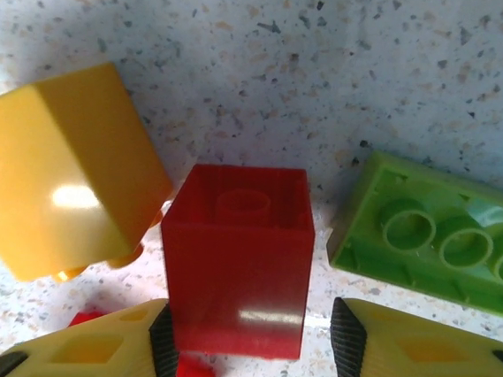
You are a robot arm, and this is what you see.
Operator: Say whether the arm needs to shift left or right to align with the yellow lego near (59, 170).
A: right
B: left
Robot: B
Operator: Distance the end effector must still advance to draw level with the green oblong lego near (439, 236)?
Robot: 7 millimeters
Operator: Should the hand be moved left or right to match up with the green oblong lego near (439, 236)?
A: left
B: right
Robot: B
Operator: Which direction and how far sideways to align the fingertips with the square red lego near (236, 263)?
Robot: left 4 millimeters
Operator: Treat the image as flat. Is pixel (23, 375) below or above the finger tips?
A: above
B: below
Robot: B
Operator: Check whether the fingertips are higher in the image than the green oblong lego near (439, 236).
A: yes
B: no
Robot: B
